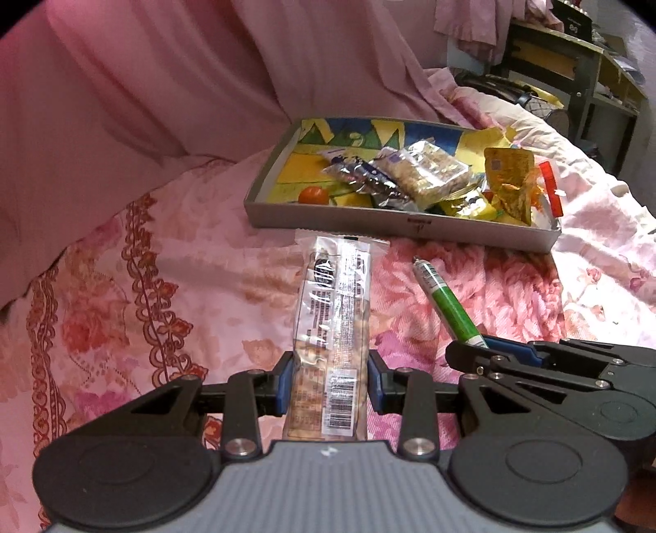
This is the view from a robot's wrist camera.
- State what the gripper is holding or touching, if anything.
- The left gripper's jaws are around the lower part of a long clear packet with a barcode on it.
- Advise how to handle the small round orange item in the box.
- Grip it gently around its sides so that it doesn't get squashed or roll away.
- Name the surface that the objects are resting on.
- A bed with a pink floral cover.
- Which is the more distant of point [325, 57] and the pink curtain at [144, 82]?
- The more distant is point [325, 57].
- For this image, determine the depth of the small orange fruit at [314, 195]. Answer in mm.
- 319 millimetres.
